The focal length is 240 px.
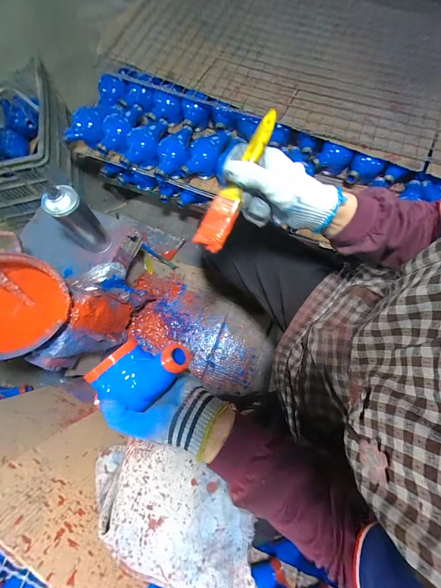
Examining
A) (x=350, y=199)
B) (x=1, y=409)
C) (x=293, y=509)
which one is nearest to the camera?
(x=293, y=509)

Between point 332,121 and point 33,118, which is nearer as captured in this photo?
point 332,121

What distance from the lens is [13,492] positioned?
0.337m

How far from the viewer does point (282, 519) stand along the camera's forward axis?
0.832ft

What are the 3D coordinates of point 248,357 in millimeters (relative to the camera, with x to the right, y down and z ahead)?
(89, 202, 764)

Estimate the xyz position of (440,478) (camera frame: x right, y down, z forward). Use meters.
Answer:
(0.155, 0.130, 0.170)

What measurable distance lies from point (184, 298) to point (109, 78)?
68.8 centimetres

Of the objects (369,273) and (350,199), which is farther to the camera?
(369,273)

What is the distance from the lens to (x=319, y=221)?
0.306 m

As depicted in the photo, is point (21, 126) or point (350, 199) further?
point (21, 126)

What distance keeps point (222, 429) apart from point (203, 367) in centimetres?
48.5

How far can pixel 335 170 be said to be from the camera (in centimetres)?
71.8

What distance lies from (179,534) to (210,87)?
971 millimetres

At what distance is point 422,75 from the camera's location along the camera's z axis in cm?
77.7

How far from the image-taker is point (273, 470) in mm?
266

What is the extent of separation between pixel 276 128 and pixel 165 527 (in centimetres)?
86.7

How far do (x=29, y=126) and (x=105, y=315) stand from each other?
0.703 meters

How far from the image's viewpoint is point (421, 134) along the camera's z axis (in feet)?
2.128

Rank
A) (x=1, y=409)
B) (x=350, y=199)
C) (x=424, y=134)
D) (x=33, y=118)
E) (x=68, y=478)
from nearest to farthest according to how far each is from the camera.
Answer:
1. (x=350, y=199)
2. (x=68, y=478)
3. (x=1, y=409)
4. (x=424, y=134)
5. (x=33, y=118)

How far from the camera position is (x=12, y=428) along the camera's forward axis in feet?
1.418

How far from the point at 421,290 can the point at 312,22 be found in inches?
40.00

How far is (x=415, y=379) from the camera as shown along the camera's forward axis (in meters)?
0.224

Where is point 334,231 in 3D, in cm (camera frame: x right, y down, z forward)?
(15.3, -8.5, 32.6)
